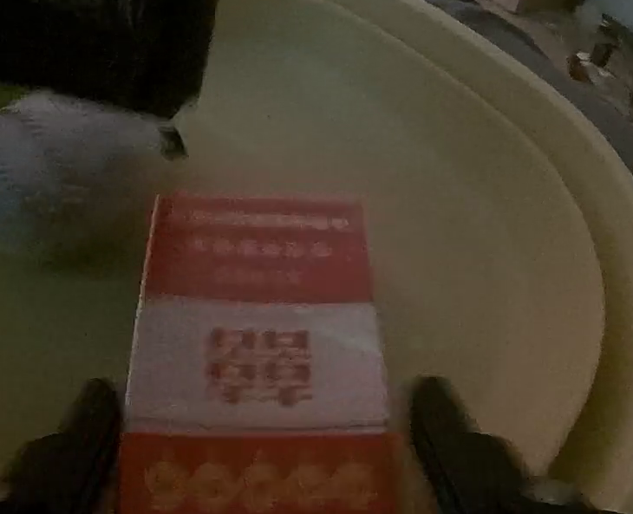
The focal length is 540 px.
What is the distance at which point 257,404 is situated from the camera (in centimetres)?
10.9

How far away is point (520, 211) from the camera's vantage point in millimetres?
177

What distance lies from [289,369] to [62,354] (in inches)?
2.93

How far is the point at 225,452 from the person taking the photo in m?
0.10

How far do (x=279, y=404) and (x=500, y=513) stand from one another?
0.05 m

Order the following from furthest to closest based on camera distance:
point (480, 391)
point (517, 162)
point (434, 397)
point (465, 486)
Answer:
point (517, 162) → point (480, 391) → point (434, 397) → point (465, 486)

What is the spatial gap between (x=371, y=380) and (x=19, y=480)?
0.07 metres

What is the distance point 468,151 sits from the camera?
0.20m

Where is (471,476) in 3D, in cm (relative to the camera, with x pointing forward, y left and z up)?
(8.5, -2.7, -3.7)

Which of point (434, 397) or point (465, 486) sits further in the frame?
point (434, 397)

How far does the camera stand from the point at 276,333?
11.9 cm

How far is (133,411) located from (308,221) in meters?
0.06

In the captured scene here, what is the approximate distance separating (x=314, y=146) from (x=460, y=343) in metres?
0.10

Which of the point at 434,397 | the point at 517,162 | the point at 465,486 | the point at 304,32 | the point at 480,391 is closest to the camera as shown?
the point at 465,486

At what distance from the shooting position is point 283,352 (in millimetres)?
116

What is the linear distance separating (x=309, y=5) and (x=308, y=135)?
2.71 inches

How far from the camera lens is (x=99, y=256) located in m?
0.17

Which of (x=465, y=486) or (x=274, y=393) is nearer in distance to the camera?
(x=465, y=486)

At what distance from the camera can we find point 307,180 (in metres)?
0.20

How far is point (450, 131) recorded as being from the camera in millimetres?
200

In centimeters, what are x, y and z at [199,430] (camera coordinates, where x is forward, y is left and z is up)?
(10.4, 2.3, -3.5)

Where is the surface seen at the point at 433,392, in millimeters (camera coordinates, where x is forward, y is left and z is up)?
(111, -25, -29)
